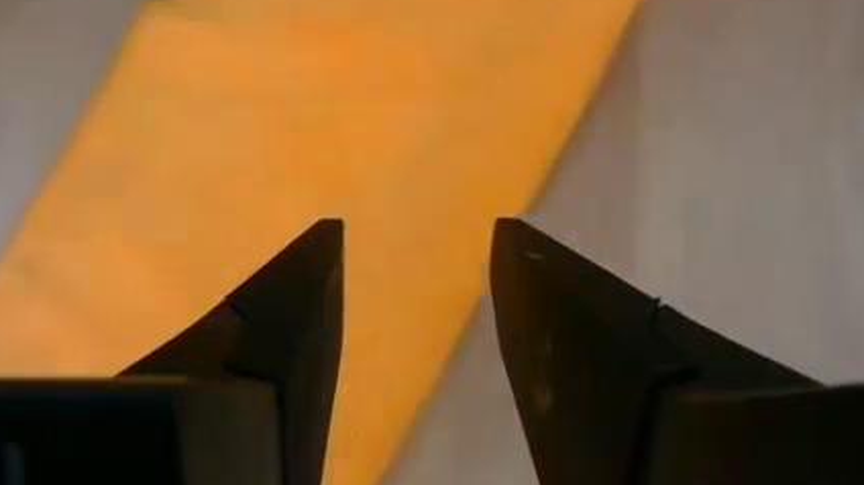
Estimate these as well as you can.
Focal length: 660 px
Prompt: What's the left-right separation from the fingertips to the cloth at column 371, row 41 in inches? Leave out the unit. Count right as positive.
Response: -0.2

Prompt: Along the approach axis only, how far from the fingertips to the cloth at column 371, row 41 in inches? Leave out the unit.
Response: 4.9

